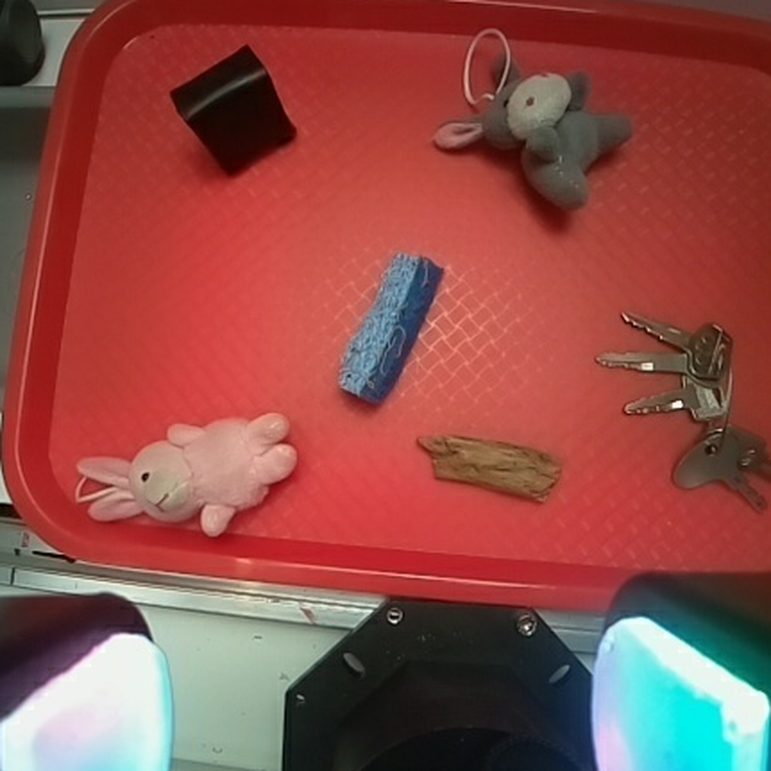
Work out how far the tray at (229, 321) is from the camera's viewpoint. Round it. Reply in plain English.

In camera coordinates, the tray at (229, 321) has a depth of 29 cm.

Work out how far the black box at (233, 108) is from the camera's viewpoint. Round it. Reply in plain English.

In camera coordinates, the black box at (233, 108) has a depth of 26 cm.

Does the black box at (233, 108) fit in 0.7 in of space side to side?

no

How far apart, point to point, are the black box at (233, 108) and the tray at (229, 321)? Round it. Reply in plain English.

Taking depth into account, the black box at (233, 108) and the tray at (229, 321) are 10 cm apart.

